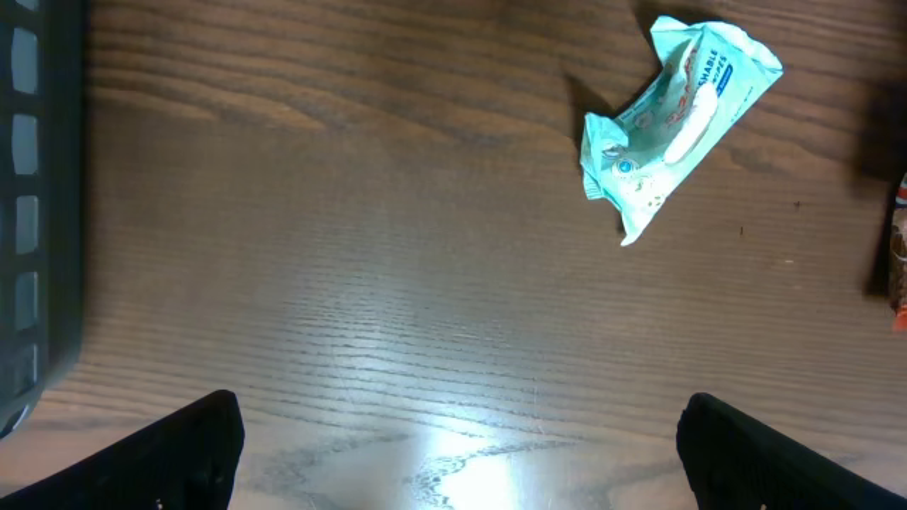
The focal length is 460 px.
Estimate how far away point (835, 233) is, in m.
0.285
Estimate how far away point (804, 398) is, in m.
0.299
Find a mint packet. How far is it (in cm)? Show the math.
Position in the image: (644, 149)
Edges: (588, 196), (736, 27)
Size in pixels = √((736 − 588)² + (196 − 27)²) = 225 px
Actual size ≈ 11.3 cm
Distance = focal length × actual size / size in pixels = 460 × 11.3 / 225 = 23.1 cm
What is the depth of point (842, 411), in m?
0.301
